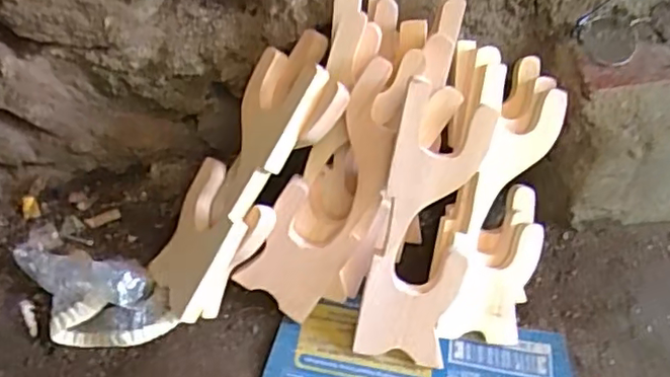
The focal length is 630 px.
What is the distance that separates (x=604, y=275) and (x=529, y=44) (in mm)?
221

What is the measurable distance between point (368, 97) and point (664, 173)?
0.904ft

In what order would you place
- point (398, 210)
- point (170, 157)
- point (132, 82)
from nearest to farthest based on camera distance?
point (398, 210), point (132, 82), point (170, 157)

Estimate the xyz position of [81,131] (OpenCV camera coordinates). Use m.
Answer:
(-0.223, -0.050, 0.555)

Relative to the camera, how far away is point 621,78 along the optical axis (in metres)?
0.500

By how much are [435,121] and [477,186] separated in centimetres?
8.3

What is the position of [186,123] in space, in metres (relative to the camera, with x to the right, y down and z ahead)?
(-0.135, -0.059, 0.572)

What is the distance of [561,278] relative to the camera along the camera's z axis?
573mm

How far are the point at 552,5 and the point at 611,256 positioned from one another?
237 mm

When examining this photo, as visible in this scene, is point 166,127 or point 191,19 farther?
point 166,127

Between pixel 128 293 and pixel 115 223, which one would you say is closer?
pixel 128 293

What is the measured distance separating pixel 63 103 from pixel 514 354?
17.17 inches

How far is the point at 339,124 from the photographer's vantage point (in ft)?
1.549

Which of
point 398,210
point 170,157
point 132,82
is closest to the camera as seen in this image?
point 398,210

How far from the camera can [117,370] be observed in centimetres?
49.9

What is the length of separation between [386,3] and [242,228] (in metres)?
0.208

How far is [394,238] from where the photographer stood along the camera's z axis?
475 mm

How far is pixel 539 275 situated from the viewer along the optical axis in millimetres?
573

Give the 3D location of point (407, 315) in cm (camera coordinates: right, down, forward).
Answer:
(5.7, 10.1, 50.1)

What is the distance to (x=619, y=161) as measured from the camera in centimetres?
52.1

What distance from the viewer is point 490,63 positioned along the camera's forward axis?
50.0cm

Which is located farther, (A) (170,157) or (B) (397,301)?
(A) (170,157)

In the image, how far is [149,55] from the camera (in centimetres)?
51.6
